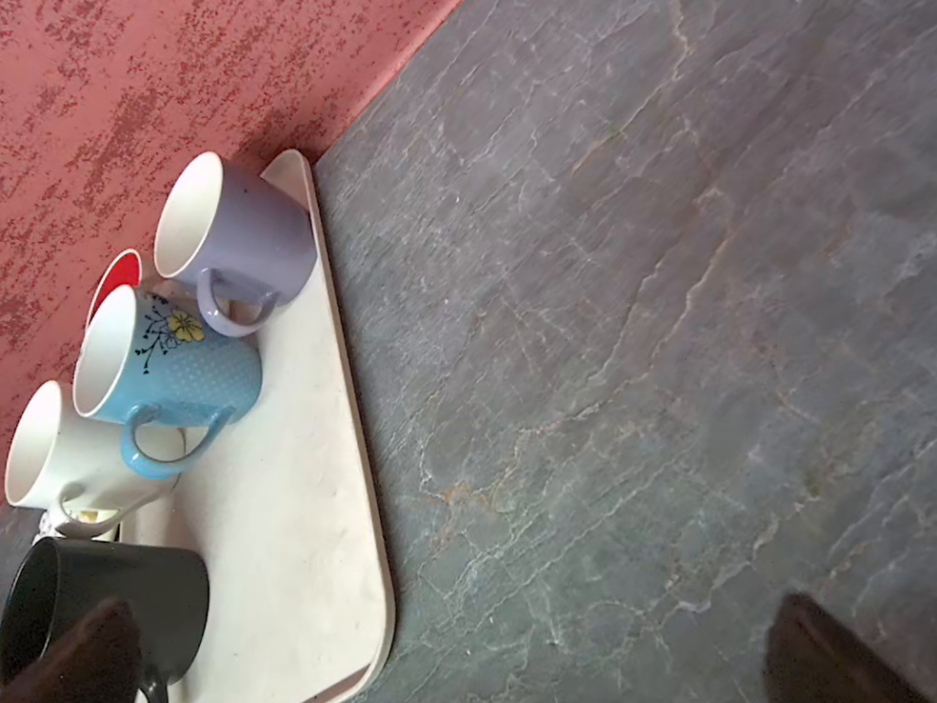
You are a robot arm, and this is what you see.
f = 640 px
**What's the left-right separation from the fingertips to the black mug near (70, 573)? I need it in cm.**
21.6 cm to the left

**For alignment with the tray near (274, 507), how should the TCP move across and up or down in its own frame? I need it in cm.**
10.6 cm to the left and 22.6 cm down

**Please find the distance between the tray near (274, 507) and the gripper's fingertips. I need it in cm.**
35.1 cm

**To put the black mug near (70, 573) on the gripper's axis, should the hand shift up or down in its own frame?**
down

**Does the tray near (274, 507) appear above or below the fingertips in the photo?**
above

